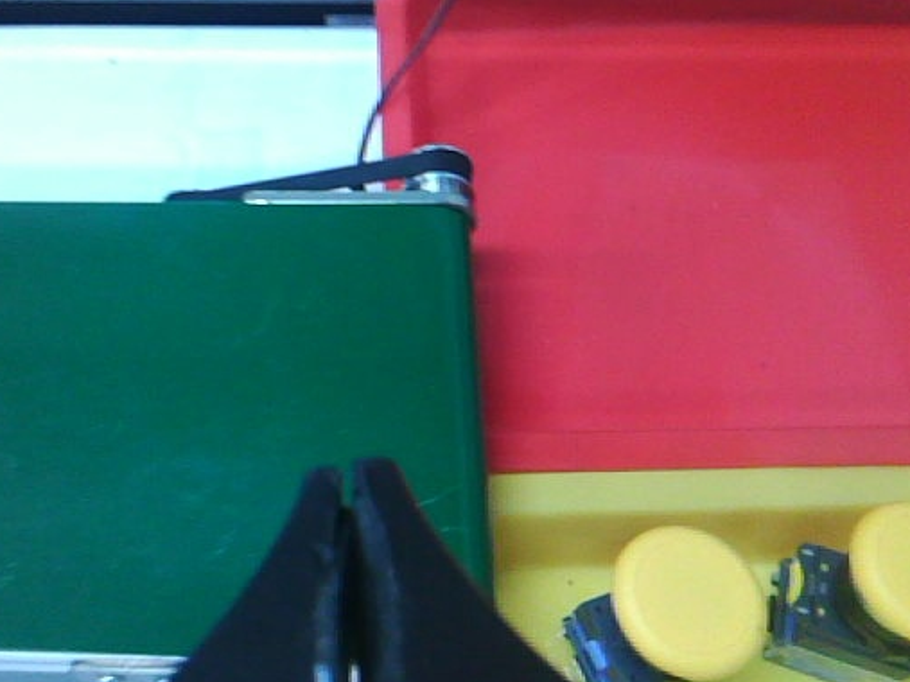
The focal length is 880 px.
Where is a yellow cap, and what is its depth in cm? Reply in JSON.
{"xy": [690, 602], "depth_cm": 22.5}
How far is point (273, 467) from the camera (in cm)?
25.5
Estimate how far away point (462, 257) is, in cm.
29.3
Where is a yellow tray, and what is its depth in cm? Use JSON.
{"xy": [566, 524], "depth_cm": 28.9}
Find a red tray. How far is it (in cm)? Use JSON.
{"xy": [690, 124], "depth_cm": 40.9}
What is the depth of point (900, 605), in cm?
22.6
